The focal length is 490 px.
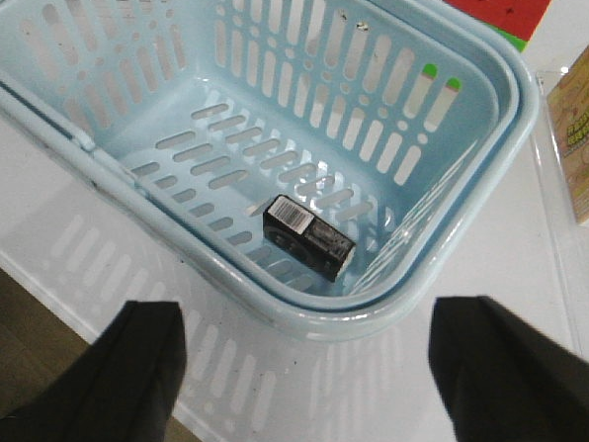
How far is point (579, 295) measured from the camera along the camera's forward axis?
432mm

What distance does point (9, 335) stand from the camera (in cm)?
113.2

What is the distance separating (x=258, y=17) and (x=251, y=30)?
0.017 m

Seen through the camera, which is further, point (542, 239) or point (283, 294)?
point (542, 239)

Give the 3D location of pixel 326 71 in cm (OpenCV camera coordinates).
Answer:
(2.6, -12.2, 39.3)

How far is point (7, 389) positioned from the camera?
42.56 inches

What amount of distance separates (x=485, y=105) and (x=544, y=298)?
0.207 metres

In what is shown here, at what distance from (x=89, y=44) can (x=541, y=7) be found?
407 millimetres

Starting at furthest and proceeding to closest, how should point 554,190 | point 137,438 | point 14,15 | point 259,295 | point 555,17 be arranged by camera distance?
point 555,17 > point 554,190 > point 14,15 > point 259,295 > point 137,438

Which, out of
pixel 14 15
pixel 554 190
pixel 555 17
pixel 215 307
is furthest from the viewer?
pixel 555 17

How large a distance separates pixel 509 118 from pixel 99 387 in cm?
26.3

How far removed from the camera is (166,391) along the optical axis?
95mm

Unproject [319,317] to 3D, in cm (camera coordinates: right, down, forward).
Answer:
(1.1, 4.2, 21.4)

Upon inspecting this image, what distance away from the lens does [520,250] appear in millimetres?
447

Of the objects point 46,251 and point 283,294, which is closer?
point 283,294

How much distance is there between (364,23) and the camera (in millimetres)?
340

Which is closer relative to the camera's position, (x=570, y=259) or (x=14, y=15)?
(x=14, y=15)

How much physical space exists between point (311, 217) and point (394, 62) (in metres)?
0.128

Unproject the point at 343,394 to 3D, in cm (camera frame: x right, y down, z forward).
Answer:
(3.8, 13.3, 38.1)

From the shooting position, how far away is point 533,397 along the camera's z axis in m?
0.080

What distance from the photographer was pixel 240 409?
0.370 meters

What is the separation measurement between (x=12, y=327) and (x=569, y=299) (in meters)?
1.150

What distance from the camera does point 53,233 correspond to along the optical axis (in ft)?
1.372
